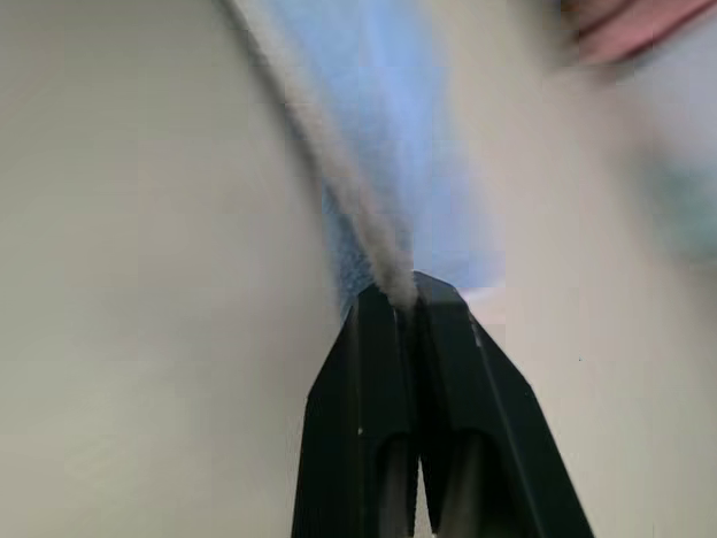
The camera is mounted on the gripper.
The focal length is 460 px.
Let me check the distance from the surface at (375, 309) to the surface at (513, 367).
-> 2.3 centimeters
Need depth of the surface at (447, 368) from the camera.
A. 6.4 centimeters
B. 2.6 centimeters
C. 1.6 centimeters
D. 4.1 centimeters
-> A
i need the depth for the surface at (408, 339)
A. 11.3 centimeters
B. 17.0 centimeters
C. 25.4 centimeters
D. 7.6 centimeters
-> D
